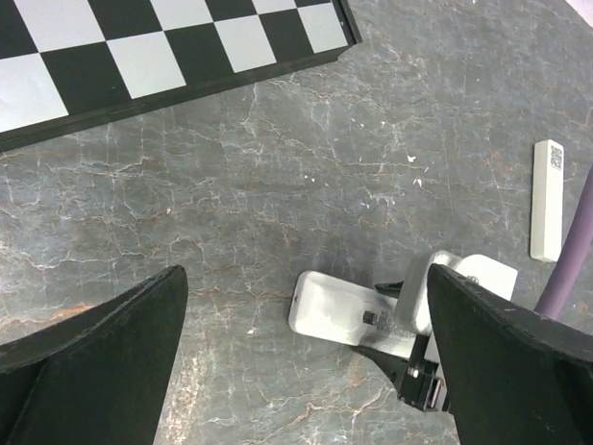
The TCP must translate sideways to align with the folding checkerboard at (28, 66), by 147 mm left.
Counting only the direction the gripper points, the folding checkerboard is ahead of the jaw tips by 124 mm.
